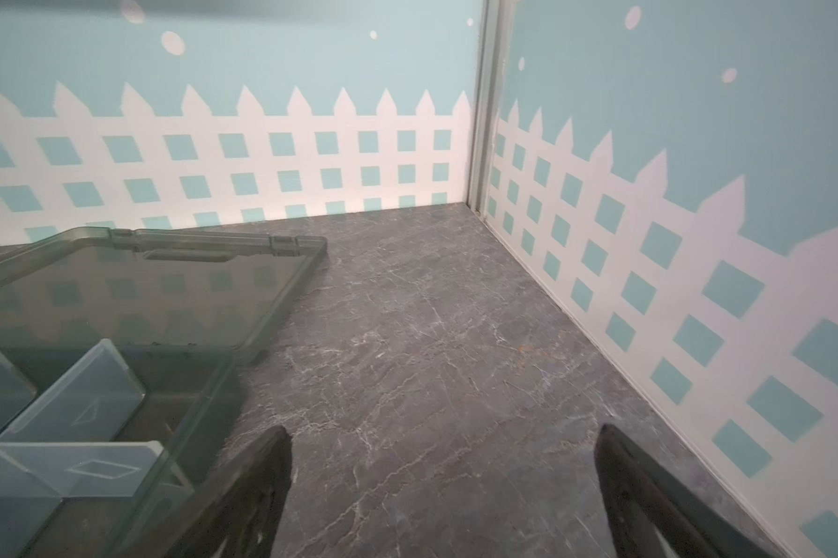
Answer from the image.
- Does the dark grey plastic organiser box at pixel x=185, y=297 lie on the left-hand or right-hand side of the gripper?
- Looks like left.
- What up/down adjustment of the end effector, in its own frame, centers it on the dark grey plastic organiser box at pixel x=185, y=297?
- Move the gripper 77 millimetres down.
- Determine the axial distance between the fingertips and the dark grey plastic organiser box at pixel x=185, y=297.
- That'd be 208 millimetres.
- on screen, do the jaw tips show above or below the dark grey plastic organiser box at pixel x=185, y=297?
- In the photo, the jaw tips are below the dark grey plastic organiser box at pixel x=185, y=297.
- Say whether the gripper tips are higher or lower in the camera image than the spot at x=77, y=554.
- The gripper tips are higher in the camera image.
